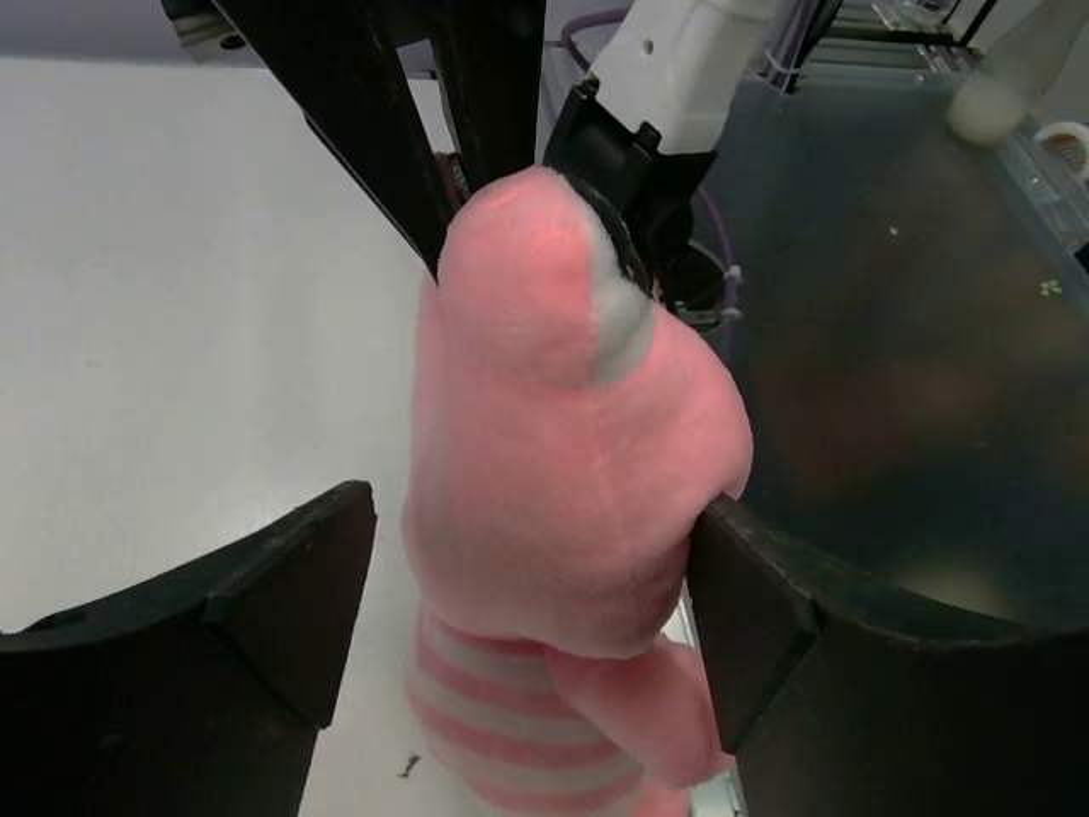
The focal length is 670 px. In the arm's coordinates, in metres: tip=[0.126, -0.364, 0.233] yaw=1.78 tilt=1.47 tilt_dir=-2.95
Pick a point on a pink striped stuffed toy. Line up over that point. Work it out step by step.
Pink striped stuffed toy: at (581, 426)
Going straight down, the gripper lands at: (523, 490)
Offset right in the picture: about 0.005 m
Offset up in the picture: about -0.010 m (measured parallel to the ground, though from here the point appears above the landing spot)
Picture right, in the arm's axes = (cos(yaw), sin(yaw)) = (cos(1.78), sin(1.78)) = (-0.208, 0.978)
Picture up, in the arm's axes = (-sin(yaw), cos(yaw)) = (-0.978, -0.208)
Move = offset right * picture right + offset up * picture up = 0.005 * (-0.208, 0.978) + (-0.010) * (-0.978, -0.208) = (0.009, 0.007) m
Target = tip + move = (0.126, -0.364) + (0.009, 0.007) = (0.135, -0.357) m
Distance to move = sqrt(0.009^2 + 0.007^2) = 0.011 m
Lined up to begin with (within 0.02 m)? 0.011 < 0.02, so yes
